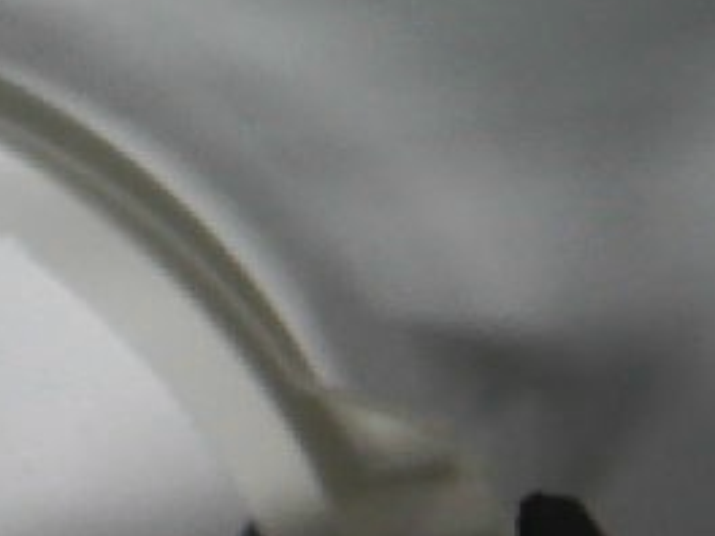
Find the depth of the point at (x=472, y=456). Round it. 14 cm
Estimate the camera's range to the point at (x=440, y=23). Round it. 13 cm
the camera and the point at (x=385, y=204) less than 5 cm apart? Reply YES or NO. NO
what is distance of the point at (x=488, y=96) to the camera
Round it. 13 cm
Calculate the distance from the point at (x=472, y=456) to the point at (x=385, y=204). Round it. 3 cm
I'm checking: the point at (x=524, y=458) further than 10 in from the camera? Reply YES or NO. NO
